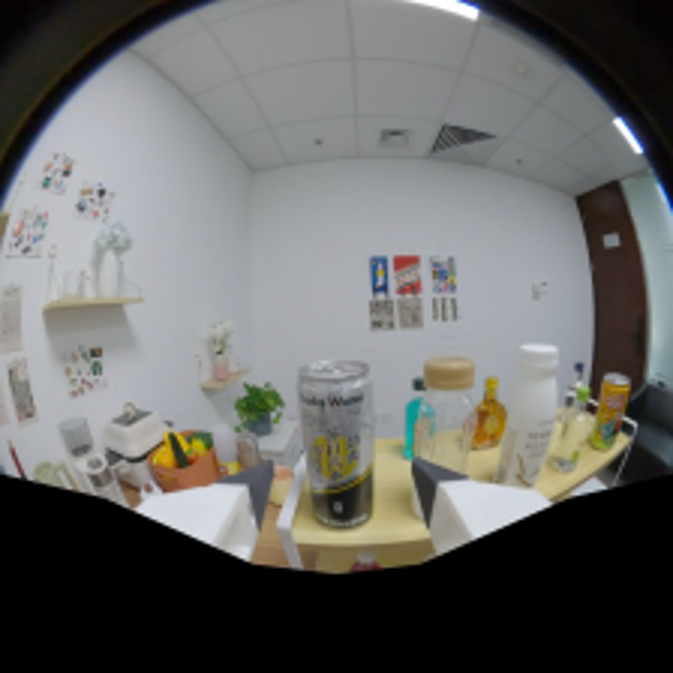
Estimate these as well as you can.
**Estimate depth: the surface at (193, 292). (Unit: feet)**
4.0

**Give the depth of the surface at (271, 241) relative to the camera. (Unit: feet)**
6.5

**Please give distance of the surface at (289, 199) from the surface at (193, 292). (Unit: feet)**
3.9

